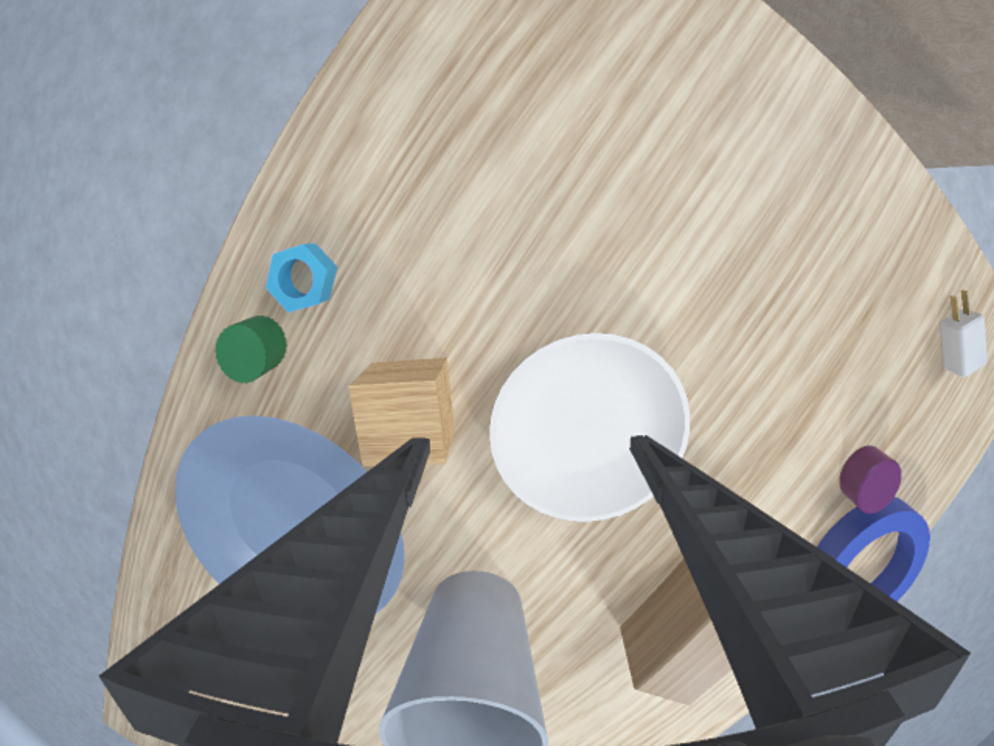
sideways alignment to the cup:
1.0 in left
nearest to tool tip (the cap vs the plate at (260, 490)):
the cap
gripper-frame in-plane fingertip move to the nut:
5.0 in left; 1.6 in up
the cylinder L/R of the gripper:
right
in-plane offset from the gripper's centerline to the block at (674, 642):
3.7 in right; 6.5 in down
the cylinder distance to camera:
10.1 in
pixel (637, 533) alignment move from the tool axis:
3.0 in right; 4.6 in down
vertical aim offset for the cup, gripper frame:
5.4 in down
